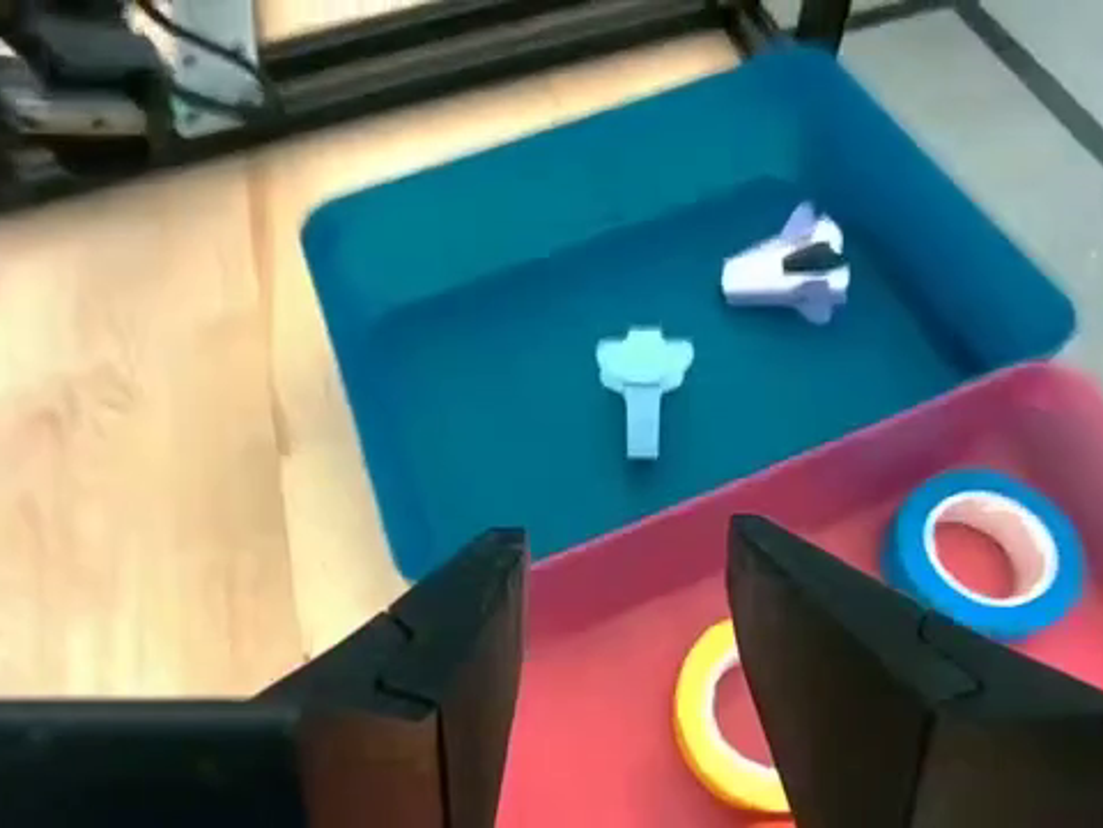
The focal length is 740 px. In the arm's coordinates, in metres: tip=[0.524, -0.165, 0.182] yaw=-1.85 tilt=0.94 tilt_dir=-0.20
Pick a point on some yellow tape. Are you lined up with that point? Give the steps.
Yellow tape: at (699, 695)
Going straight down, the gripper lands at: (631, 747)
Error right in the image ~ 0.023 m
Error up in the image ~ 0.012 m
Image right, in the arm's axes = (cos(yaw), sin(yaw)) = (cos(-1.85), sin(-1.85)) = (-0.276, -0.961)
Image up, in the arm's axes = (-sin(yaw), cos(yaw)) = (0.961, -0.276)
Move = error right * image right + error up * image up = 0.023 * (-0.276, -0.961) + 0.012 * (0.961, -0.276) = (0.005, -0.025) m
Target = tip + move = (0.524, -0.165) + (0.005, -0.025) = (0.529, -0.190) m
Length of the move = sqrt(0.005**2 + (-0.025)**2) = 0.025 m
Lined up (within 0.02 m)? 0.025 >= 0.02, so no
